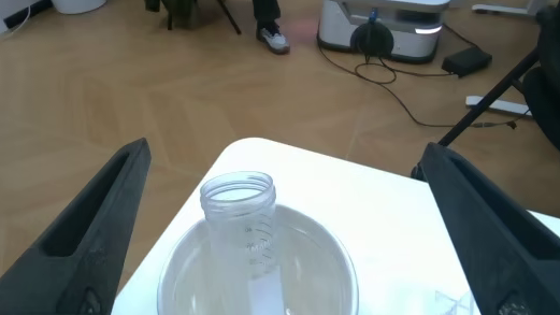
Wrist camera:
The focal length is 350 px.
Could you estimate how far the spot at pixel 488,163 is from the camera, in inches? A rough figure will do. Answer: 50 inches
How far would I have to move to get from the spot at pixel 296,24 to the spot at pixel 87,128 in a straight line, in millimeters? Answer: 1262 millimeters
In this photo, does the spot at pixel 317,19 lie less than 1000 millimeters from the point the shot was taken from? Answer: no
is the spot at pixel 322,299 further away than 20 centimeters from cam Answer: no
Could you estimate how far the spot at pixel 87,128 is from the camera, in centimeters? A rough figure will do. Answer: 141 centimeters
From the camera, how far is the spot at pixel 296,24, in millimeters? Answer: 2017 millimeters
